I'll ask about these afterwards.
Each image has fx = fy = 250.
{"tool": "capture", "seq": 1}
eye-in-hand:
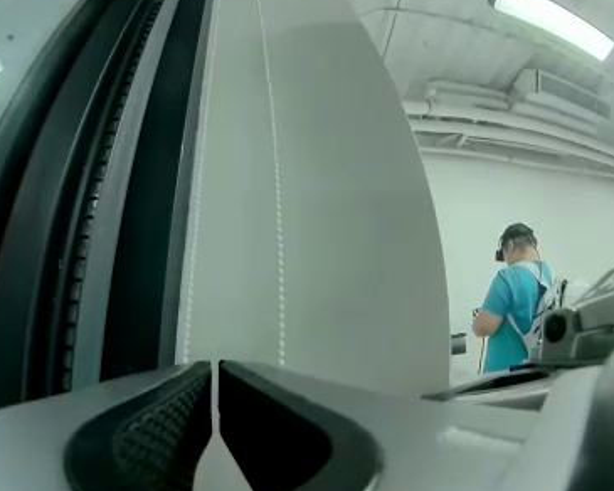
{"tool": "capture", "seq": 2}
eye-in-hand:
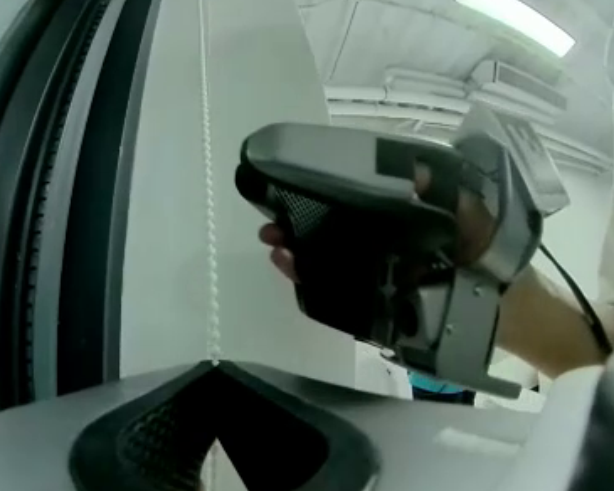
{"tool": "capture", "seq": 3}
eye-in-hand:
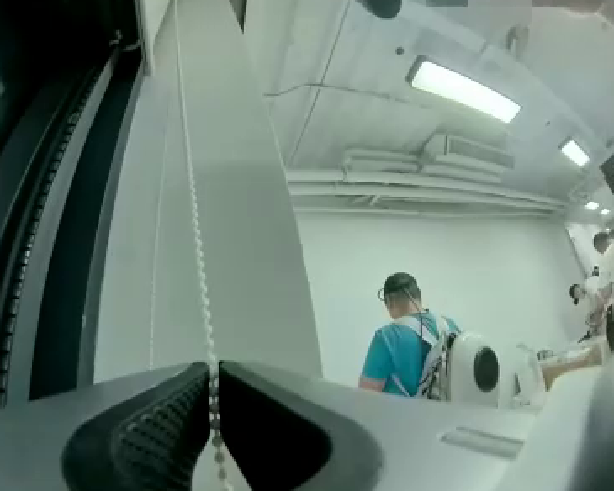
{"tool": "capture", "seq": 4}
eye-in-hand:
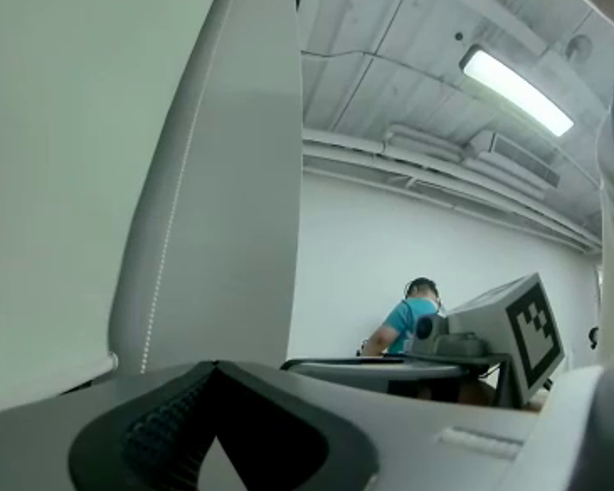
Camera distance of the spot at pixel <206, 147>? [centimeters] 34.3 cm
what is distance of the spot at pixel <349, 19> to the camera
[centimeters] 133.1 cm
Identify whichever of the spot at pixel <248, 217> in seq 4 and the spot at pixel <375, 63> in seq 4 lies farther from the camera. The spot at pixel <375, 63> in seq 4
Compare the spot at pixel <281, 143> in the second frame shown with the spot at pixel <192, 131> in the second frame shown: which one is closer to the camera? The spot at pixel <281, 143> in the second frame shown
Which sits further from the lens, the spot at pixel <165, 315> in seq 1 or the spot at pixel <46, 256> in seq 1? The spot at pixel <165, 315> in seq 1
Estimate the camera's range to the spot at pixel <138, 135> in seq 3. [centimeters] 30.2 cm
